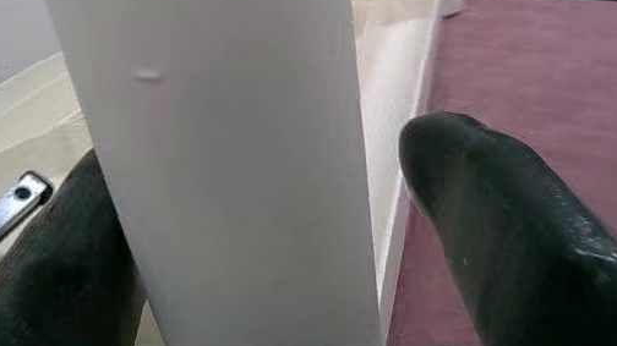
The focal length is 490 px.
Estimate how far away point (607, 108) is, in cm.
28.0
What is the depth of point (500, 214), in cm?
6.8
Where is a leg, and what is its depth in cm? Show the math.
Location: (213, 71)
Endpoints: (79, 98), (356, 73)
Size in pixels = sqrt((356 - 79)^2 + (98 - 73)^2) = 278 px
Physical size ≈ 3.6 cm
Distance from the camera = focal length * physical size / size in pixels = 490 * 3.6 / 278 = 6.3 cm
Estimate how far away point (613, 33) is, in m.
0.37
